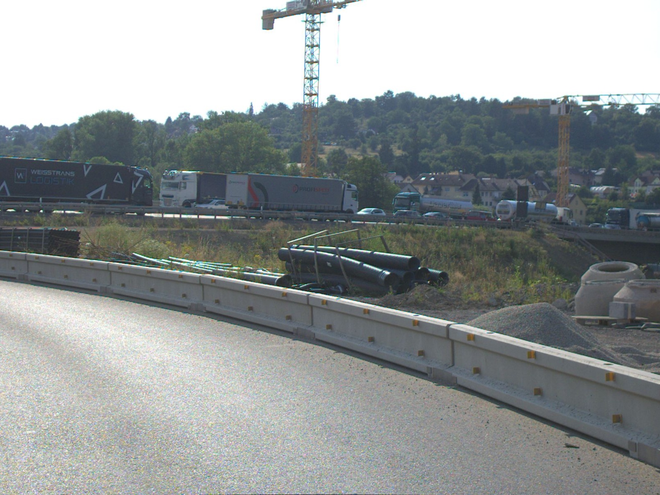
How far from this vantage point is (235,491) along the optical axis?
303 inches

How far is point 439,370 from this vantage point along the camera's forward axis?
1260 centimetres

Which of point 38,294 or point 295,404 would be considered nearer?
point 295,404

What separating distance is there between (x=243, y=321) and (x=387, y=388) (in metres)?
6.67

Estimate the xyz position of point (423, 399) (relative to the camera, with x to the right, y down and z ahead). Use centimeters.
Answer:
(76, 123, 1147)

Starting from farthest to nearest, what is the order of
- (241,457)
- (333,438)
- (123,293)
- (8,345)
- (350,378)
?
(123,293)
(8,345)
(350,378)
(333,438)
(241,457)

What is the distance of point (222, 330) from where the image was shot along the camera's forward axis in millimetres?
17355

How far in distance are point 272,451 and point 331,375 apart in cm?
396

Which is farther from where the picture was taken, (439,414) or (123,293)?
(123,293)

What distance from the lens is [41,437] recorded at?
9647 millimetres

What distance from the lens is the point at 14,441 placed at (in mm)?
9459

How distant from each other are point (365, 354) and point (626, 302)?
1080 cm

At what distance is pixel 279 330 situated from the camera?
56.5ft

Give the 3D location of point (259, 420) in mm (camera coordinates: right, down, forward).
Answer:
(-519, 1259, 10345)

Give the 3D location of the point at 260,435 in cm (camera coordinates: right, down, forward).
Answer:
(-48, 128, 970)

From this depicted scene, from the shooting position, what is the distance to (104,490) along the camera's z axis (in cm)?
803

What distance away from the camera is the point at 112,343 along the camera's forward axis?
15943mm

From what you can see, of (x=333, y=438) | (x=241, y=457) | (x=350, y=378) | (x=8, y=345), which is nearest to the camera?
(x=241, y=457)

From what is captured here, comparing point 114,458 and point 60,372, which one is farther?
point 60,372

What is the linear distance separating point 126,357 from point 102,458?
581 centimetres

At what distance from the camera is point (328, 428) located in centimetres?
1013

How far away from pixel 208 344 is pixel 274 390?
12.8ft

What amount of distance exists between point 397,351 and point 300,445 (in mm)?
4520
